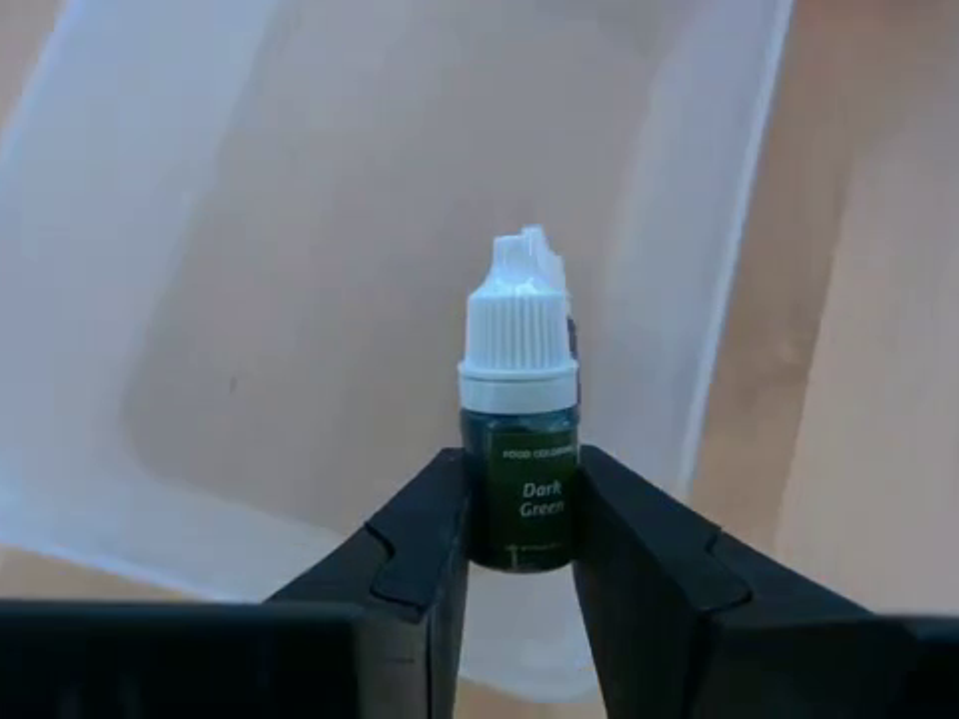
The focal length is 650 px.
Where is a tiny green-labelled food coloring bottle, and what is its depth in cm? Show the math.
Location: (520, 368)
Opposite edges: (512, 237), (526, 572)
Size in the image = √((526 - 512)² + (572 - 237)²) = 335 px
Physical size ≈ 4.9 cm
Distance = focal length · physical size / size in the image = 650 · 4.9 / 335 = 9.5 cm
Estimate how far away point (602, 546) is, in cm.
8.5
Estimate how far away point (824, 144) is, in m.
0.196
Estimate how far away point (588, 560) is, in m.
0.092
